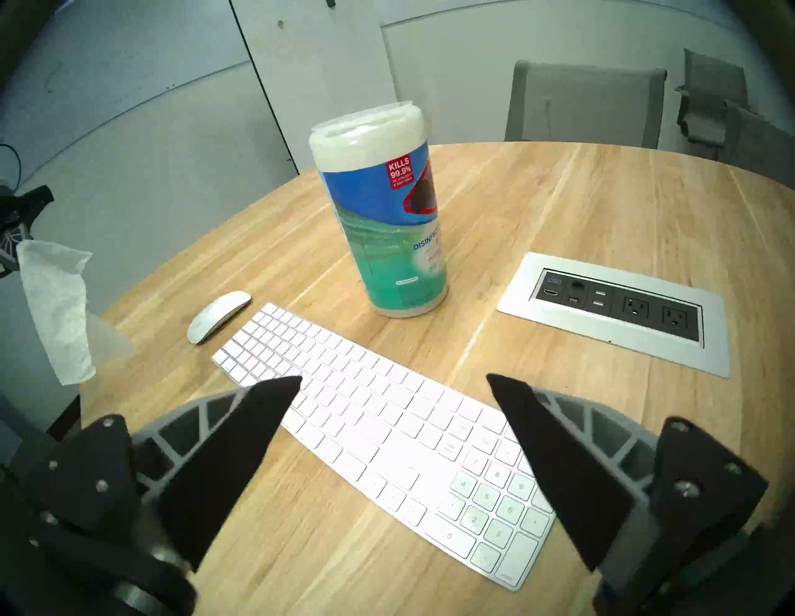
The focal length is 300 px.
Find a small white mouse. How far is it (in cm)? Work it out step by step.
Pixel: (217, 316)
Opposite edges: (187, 337), (244, 291)
Span in the image = sqrt((244 - 187)**2 + (337 - 291)**2) = 73 px
True span ~ 11.0 cm
Distance from the camera = focal length * true span / span in the image = 300 * 11.0 / 73 = 45.2 cm
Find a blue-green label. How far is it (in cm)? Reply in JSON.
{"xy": [383, 232], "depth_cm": 28.4}
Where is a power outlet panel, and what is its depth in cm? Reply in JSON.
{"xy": [614, 311], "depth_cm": 30.1}
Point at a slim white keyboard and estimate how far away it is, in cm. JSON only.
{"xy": [387, 413], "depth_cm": 27.3}
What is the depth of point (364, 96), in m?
2.17
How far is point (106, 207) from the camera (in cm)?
133.2
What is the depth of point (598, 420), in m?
0.07
